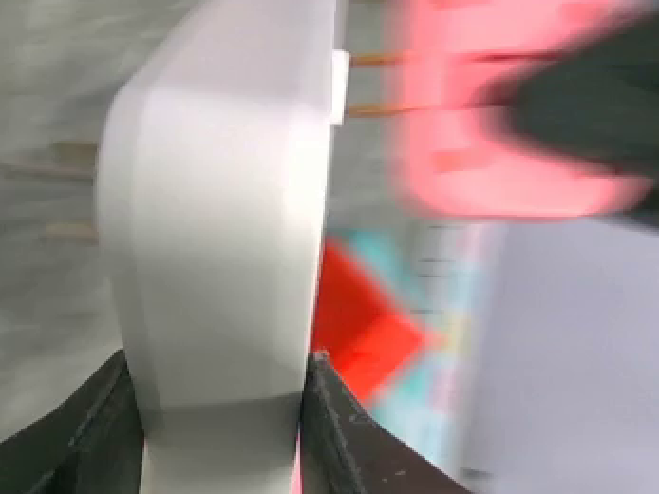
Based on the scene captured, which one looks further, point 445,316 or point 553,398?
point 553,398

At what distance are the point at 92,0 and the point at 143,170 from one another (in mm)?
211

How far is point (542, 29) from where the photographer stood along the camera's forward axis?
0.620 feet

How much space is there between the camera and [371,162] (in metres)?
0.52

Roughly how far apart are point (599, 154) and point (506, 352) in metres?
0.58

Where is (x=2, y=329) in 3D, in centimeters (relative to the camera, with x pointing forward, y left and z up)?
(24.4, 11.2, -2.8)

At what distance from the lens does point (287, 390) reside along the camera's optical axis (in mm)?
126

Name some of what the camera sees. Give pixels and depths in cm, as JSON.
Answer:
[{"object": "pink plug", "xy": [487, 88], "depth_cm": 18.6}, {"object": "socket", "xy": [221, 240], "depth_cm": 10.0}]

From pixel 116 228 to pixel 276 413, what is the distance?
0.162ft

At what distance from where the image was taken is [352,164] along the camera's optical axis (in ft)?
1.60

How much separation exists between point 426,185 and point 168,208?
9.5 cm

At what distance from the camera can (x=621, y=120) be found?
7.40 inches

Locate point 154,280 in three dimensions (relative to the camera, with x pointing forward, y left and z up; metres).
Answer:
(0.105, 0.025, -0.005)

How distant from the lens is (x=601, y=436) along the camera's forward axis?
0.71 metres

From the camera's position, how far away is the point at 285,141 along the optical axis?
0.324 ft

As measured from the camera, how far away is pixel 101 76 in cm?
28.5

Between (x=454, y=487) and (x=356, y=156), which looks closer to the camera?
(x=454, y=487)

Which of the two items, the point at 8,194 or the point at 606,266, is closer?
the point at 8,194
